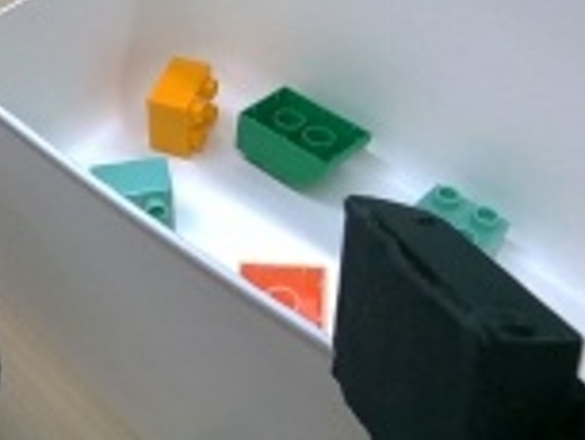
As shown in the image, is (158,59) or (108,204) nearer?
(108,204)

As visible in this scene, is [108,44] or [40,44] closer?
[40,44]

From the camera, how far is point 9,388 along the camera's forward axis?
0.301m

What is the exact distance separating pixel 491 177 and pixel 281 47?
0.105 m

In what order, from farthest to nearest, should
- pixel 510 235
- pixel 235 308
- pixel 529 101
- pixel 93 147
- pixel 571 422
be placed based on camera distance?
pixel 93 147
pixel 510 235
pixel 529 101
pixel 235 308
pixel 571 422

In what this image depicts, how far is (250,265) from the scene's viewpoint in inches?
12.23

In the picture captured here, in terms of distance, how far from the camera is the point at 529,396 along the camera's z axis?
7.6cm

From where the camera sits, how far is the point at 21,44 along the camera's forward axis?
0.326 m

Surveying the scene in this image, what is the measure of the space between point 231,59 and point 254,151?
0.179 ft

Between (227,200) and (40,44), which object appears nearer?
(40,44)

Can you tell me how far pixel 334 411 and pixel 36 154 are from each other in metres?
0.086

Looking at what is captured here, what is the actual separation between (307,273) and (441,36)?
0.338 ft

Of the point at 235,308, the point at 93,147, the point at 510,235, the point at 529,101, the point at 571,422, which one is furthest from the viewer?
the point at 93,147

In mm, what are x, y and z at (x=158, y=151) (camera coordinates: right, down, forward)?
(-62, -32, 383)

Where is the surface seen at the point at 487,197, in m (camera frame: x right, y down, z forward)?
(0.074, -0.009, 0.354)

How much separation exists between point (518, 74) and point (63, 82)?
0.183 m

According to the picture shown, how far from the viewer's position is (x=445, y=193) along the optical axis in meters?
0.348

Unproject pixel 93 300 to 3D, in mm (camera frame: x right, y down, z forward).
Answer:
(-55, 22, 225)

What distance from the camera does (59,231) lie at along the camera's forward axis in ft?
0.688

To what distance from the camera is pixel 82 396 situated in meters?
0.303

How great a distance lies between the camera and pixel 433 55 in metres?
0.337

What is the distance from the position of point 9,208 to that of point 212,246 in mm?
130

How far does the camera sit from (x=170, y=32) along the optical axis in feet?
1.276
